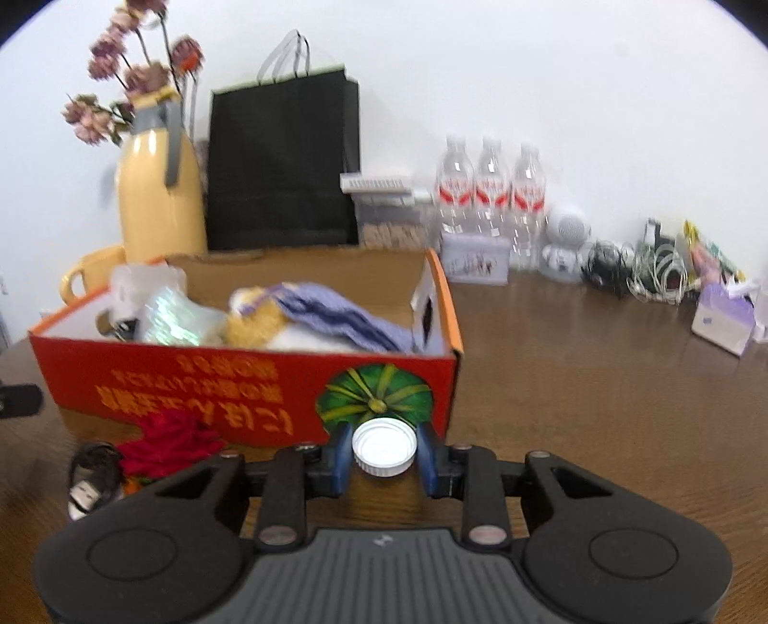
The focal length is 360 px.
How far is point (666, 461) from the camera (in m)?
0.181
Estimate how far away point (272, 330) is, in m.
0.208
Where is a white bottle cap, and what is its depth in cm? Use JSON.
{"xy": [385, 450], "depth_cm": 12.5}
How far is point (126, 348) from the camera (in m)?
0.168
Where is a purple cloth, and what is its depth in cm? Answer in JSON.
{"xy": [335, 318], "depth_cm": 20.1}
